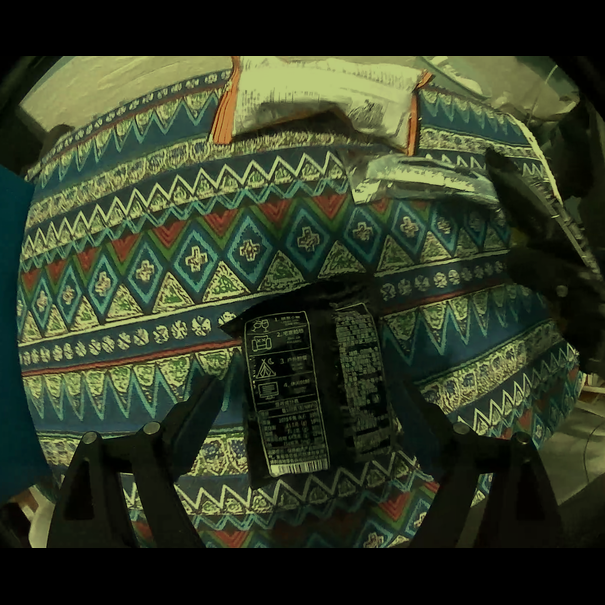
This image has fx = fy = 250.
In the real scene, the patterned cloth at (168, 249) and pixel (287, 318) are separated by 9cm, point to point.
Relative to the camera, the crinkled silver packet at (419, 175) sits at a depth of 13cm.
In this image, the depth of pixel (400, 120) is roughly 12cm.
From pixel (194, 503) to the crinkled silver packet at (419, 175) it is 26cm.
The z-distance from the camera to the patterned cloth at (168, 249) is 14cm.
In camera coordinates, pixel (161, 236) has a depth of 14cm.
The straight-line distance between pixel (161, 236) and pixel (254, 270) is 7cm.
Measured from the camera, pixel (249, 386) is 11cm away.
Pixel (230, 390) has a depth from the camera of 13cm.
